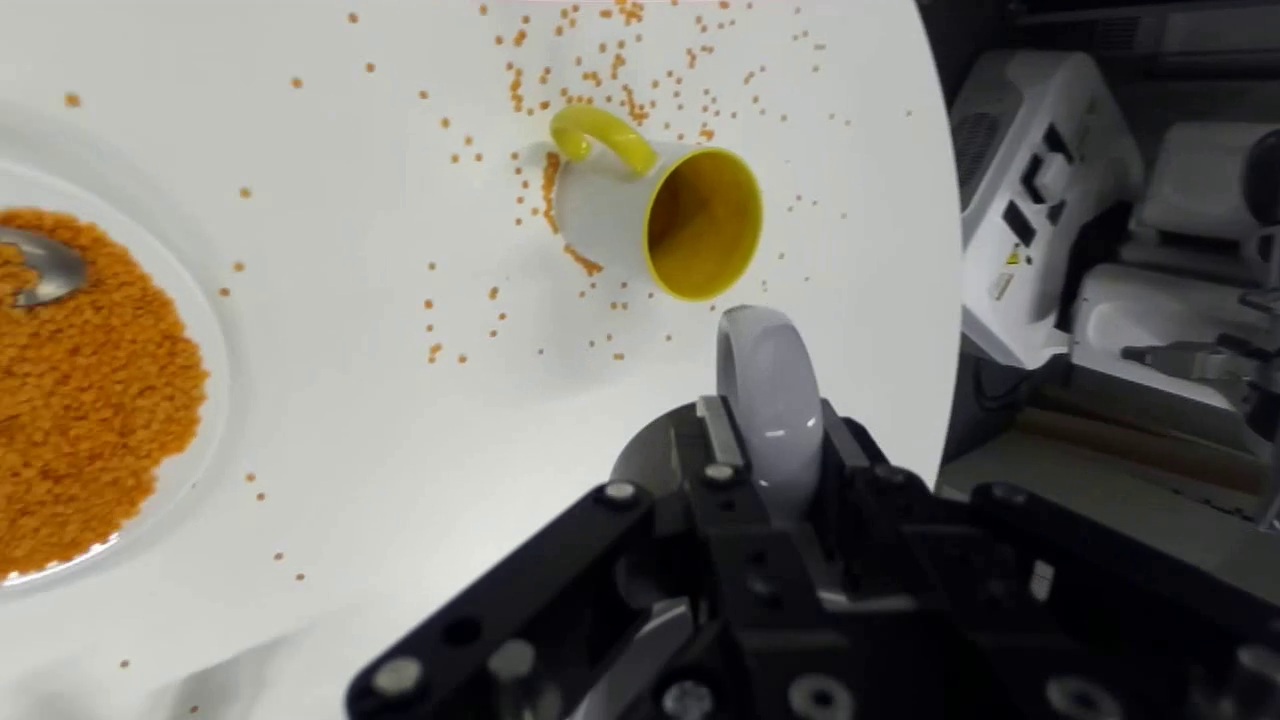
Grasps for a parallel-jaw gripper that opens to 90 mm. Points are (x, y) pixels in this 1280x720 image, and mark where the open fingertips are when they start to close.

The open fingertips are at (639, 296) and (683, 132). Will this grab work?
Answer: Yes

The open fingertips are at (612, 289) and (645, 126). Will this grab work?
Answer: Yes

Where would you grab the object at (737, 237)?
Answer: [[631, 293], [680, 130]]

